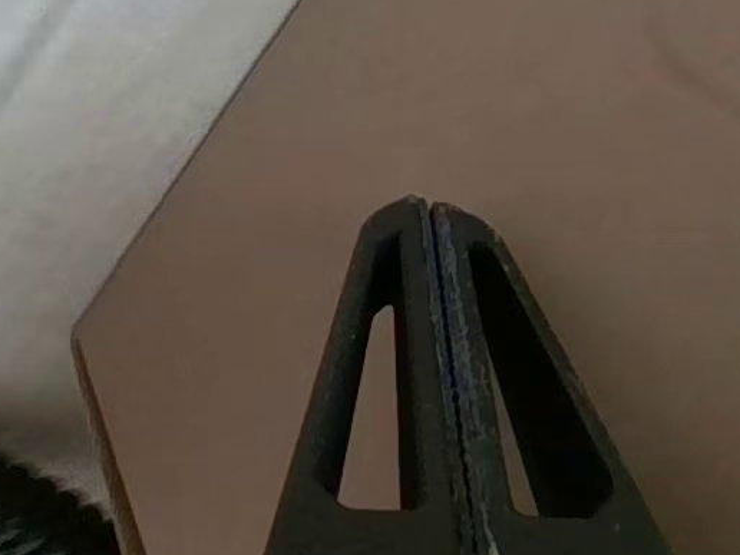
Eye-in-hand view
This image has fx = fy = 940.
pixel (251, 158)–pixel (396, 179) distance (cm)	4
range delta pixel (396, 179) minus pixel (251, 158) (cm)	-3
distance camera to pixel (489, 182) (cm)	16
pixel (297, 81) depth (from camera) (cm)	21
